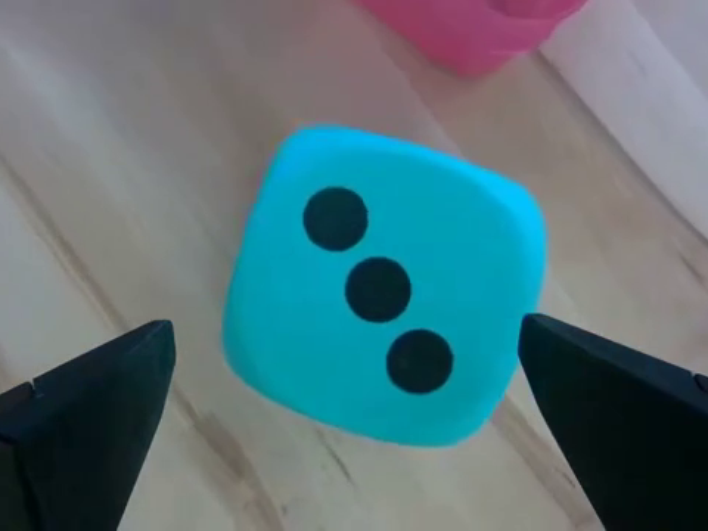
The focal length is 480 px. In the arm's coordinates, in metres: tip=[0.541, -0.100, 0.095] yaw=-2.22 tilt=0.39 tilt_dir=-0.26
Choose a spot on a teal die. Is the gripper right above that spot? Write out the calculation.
Teal die: pixel (381, 347)
Where the gripper would land: (362, 332)
Error right in the picture ≈ 0.005 m
Error up in the picture ≈ -0.004 m
Picture right, in the arm's axes = (cos(yaw), sin(yaw)) = (cos(-2.22), sin(-2.22)) = (-0.605, -0.797)
Picture up, in the arm's axes = (-sin(yaw), cos(yaw)) = (0.797, -0.605)
Move = error right × picture right + error up × picture up = 0.005 × (-0.605, -0.797) + (-0.004) × (0.797, -0.605) = (-0.006, -0.002) m
Target = tip + move = (0.541, -0.100) + (-0.006, -0.002) = (0.535, -0.102) m
Length of the move = √((-0.006)² + (-0.002)²) = 0.006 m
Lined up (within 0.02 m)? 0.006 < 0.02, so yes
